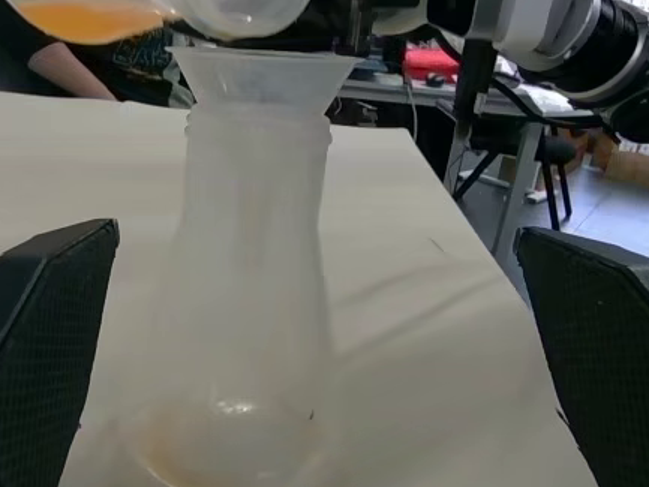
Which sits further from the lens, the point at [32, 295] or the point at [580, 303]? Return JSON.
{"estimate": "point at [580, 303]"}
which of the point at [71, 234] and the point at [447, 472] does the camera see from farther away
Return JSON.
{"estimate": "point at [447, 472]"}
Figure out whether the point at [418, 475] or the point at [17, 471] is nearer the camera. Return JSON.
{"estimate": "point at [17, 471]"}
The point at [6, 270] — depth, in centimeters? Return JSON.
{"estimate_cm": 7.1}
